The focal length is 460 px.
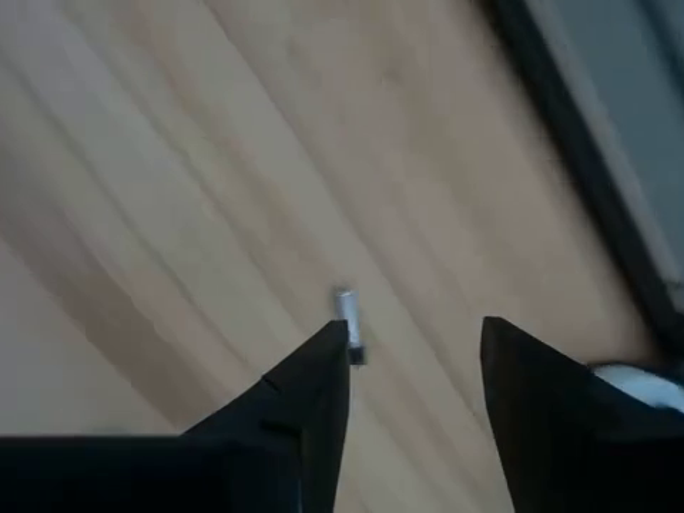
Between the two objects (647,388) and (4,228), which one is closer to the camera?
(4,228)

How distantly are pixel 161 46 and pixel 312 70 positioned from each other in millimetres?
77

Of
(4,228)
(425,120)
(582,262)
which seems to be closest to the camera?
(4,228)

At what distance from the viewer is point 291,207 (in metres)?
0.26

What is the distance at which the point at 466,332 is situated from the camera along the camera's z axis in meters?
0.28

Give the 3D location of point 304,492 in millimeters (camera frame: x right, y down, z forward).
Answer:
(-5, 32, 64)

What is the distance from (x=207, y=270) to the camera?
24.9 cm

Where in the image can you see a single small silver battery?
(351, 318)

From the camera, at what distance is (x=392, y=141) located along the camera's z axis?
0.27 metres

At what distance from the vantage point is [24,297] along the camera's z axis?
231 mm

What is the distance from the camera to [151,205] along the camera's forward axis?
0.24m

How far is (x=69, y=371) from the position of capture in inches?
9.36

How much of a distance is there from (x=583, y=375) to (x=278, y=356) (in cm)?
20.5

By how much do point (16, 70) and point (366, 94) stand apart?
0.561 feet

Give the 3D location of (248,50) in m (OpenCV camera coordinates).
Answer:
(-0.049, -0.108, 0.244)

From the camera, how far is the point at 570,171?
0.961 ft

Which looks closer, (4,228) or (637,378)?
(4,228)

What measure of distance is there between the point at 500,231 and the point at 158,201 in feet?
0.65
